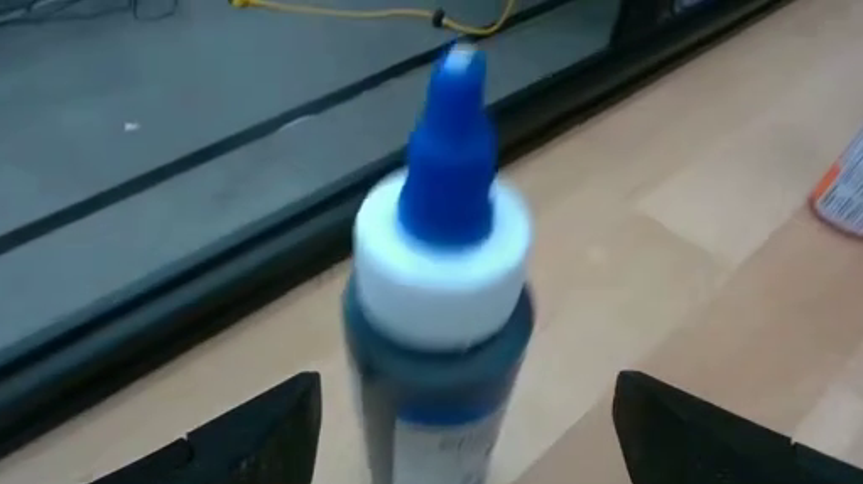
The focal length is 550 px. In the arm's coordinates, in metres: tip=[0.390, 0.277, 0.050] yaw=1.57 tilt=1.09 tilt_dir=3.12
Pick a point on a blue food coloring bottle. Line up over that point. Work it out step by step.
Blue food coloring bottle: at (443, 334)
Spot straight below the gripper: (472, 400)
Gap right in the image ≈ -0.008 m
Gap up in the image ≈ -0.007 m, after correcting for the viewing angle (in raw pixels, the point is above the landing spot)
Image right, in the arm's axes = (cos(yaw), sin(yaw)) = (cos(1.57), sin(1.57)) = (0.001, 1.000)
Image up, in the arm's axes = (-sin(yaw), cos(yaw)) = (-1.000, 0.001)
Move = gap right × image right + gap up × image up = -0.008 × (0.001, 1.000) + (-0.007) × (-1.000, 0.001) = (0.007, -0.008) m
New position = tip + move = (0.390, 0.277) + (0.007, -0.008) = (0.397, 0.269) m
Distance to move = √(0.007² + (-0.008)²) = 0.011 m
Lined up before moving (within 0.02 m)? 0.011 < 0.02, so yes
